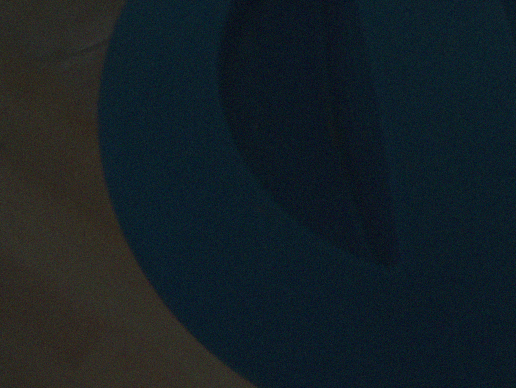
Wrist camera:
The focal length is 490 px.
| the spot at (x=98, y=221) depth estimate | 0.390 m |
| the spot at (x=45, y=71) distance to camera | 0.405 m |
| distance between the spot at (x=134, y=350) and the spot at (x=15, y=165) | 0.174 m |
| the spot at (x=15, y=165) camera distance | 0.391 m |
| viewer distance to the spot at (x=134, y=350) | 0.377 m |
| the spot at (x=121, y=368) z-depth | 0.375 m |
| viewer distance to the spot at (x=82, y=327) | 0.377 m |
